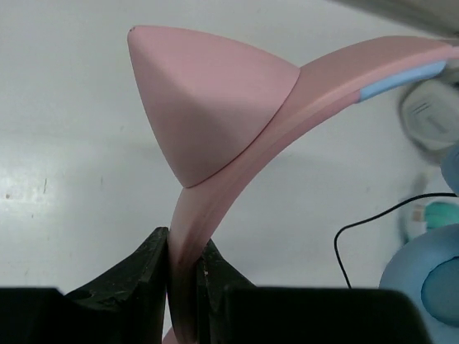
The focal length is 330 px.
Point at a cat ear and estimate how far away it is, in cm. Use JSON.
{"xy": [212, 90], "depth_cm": 9.5}
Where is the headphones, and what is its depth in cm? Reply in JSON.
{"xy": [226, 103], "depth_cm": 9.4}
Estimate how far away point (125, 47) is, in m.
0.417
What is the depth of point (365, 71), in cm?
8.6
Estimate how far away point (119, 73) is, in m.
0.414
